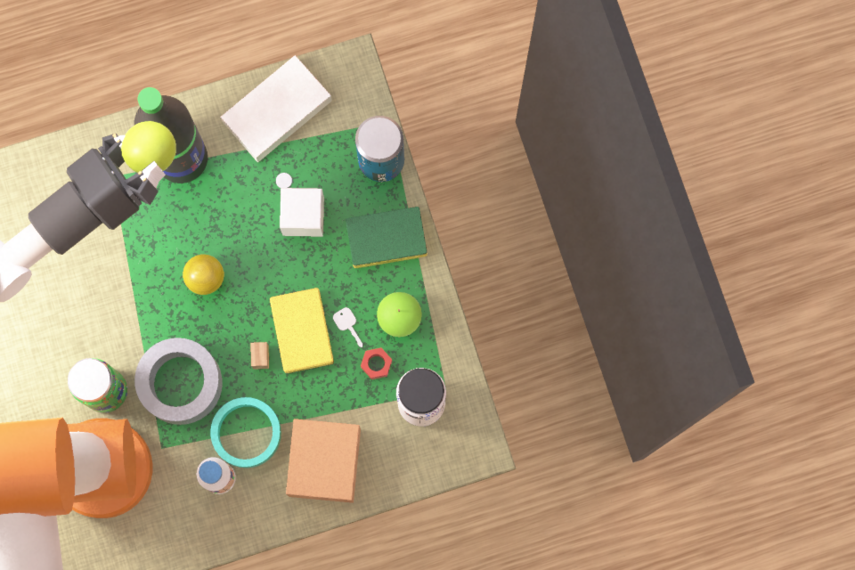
| the roll of tape at (x=222, y=417)_width | 0.10 m |
| the ball at (x=203, y=274) measured width | 0.06 m |
| range to the bottle at (x=182, y=130) | 2.36 m |
| the ball at (x=203, y=274) distance to camera | 2.47 m |
